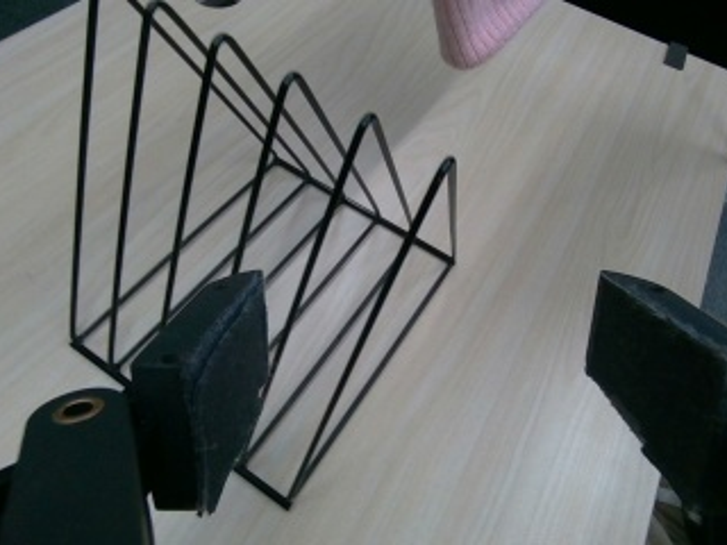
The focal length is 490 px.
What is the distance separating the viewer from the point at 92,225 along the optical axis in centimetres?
35.0

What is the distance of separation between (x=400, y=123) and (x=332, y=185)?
0.094 metres

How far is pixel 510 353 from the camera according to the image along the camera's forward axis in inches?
12.69

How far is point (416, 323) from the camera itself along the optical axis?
1.076 ft

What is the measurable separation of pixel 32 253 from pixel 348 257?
0.209 m

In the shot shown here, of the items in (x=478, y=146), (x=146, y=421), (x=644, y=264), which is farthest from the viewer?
(x=478, y=146)

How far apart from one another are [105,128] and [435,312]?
0.971ft

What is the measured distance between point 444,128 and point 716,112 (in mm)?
290

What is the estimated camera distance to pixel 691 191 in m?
0.415

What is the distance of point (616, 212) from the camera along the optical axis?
39.5cm

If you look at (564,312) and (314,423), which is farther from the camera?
(564,312)

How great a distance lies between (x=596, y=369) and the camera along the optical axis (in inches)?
3.80

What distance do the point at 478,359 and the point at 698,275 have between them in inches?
7.84

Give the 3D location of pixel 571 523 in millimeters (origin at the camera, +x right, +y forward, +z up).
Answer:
(117, 270, -141)

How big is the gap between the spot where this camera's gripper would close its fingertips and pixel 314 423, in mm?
198

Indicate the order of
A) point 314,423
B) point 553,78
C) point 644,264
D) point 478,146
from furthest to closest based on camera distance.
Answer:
1. point 553,78
2. point 478,146
3. point 644,264
4. point 314,423

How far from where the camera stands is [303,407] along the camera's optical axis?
0.293 meters

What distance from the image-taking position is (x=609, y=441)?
11.65 inches

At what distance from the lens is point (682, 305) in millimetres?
81

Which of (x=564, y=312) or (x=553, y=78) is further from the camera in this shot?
(x=553, y=78)

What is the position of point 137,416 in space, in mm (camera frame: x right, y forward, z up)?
(-30, 68, -19)

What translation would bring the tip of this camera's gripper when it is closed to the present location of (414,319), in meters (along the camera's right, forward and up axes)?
(0.019, 0.215, -0.023)

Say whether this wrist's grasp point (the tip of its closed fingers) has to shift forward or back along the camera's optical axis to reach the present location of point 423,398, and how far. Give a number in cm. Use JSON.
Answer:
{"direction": "forward", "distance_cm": 18.9}

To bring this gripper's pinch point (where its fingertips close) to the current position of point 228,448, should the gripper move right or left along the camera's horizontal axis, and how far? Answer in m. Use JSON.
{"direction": "left", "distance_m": 0.036}

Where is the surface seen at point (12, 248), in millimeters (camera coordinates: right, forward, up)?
(-232, 336, 16)

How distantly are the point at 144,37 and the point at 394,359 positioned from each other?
21.6 cm
